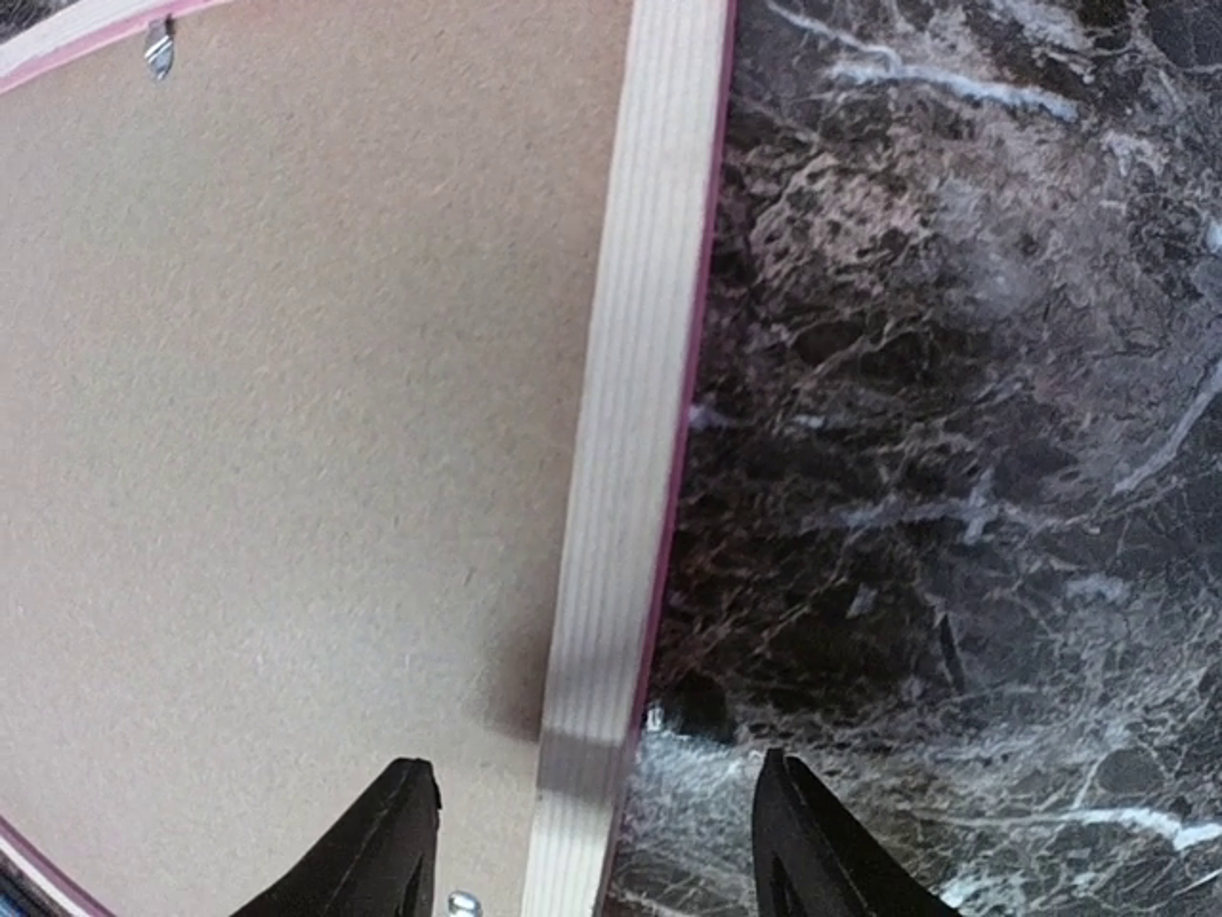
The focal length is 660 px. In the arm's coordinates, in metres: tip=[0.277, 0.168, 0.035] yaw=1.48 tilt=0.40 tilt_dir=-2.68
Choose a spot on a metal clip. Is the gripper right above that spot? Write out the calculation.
Metal clip: at (159, 42)
Spot straight below the gripper: (616, 740)
Error right in the image ≈ -0.122 m
Error up in the image ≈ 0.159 m
Image right, in the arm's axes = (cos(yaw), sin(yaw)) = (cos(1.48), sin(1.48)) = (0.091, 0.996)
Image up, in the arm's axes = (-sin(yaw), cos(yaw)) = (-0.996, 0.091)
Move = error right × image right + error up × image up = -0.122 × (0.091, 0.996) + 0.159 × (-0.996, 0.091) = (-0.169, -0.107) m
Target = tip + move = (0.277, 0.168) + (-0.169, -0.107) = (0.108, 0.061) m
Length of the move = √((-0.169)² + (-0.107)²) = 0.200 m
Lined up (within 0.02 m)? 0.200 ≥ 0.02, so no
